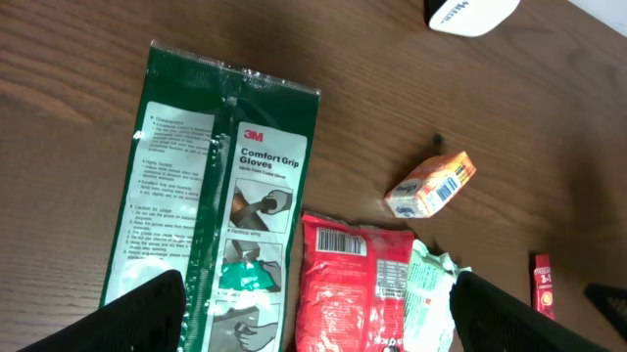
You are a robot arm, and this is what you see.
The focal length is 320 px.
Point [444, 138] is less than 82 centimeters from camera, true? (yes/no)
yes
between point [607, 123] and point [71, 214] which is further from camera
point [607, 123]
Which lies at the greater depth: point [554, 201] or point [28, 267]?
point [554, 201]
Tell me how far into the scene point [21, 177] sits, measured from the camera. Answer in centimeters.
21.5
